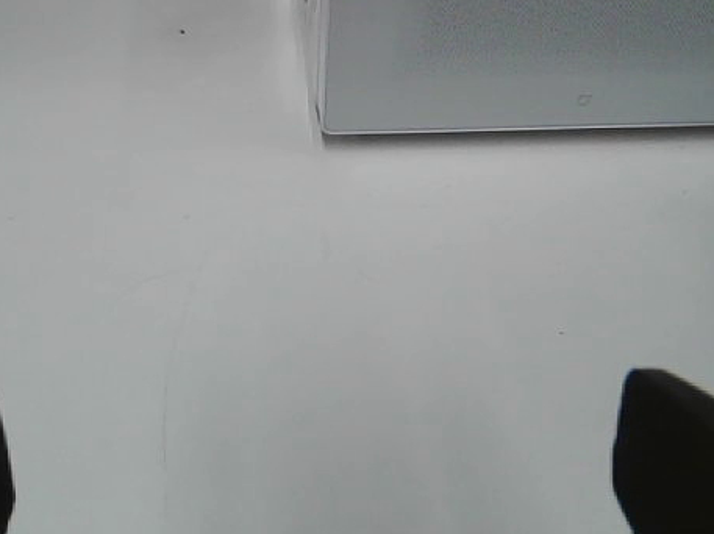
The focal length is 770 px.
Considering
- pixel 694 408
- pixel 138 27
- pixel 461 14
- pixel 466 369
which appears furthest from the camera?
pixel 138 27

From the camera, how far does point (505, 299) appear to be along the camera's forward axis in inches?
18.02

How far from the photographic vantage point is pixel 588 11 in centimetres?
47.4

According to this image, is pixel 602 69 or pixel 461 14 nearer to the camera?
pixel 461 14

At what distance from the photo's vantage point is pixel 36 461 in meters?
0.371

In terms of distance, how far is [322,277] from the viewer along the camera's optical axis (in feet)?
1.513

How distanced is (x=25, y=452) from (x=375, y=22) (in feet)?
1.004

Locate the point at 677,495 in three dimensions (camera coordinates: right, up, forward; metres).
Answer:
(0.042, -0.030, 0.105)

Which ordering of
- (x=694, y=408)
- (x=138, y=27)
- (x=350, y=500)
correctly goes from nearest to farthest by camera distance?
(x=694, y=408) < (x=350, y=500) < (x=138, y=27)

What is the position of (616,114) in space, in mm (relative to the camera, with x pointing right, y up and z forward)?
(176, 104, 539)

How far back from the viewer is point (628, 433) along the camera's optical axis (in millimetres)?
119

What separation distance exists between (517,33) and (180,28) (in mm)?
289

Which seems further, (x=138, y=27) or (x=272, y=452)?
(x=138, y=27)

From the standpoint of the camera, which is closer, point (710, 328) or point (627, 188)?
point (710, 328)

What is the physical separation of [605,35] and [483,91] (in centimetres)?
7.9

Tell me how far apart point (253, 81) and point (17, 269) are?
0.233 meters

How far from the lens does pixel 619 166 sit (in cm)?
54.2

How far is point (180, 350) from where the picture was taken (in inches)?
16.53

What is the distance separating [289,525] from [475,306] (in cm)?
16.7

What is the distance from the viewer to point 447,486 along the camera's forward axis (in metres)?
0.377

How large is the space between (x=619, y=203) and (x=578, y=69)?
0.091m

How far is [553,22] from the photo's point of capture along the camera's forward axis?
1.567 feet

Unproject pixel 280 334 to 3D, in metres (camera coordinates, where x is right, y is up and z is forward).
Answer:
(-0.043, -0.038, 0.431)
